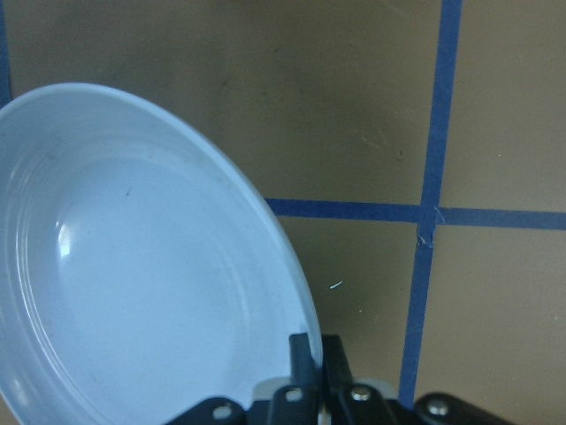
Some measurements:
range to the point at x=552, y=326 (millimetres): 236
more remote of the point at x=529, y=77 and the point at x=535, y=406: point at x=535, y=406
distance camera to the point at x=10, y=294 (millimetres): 213
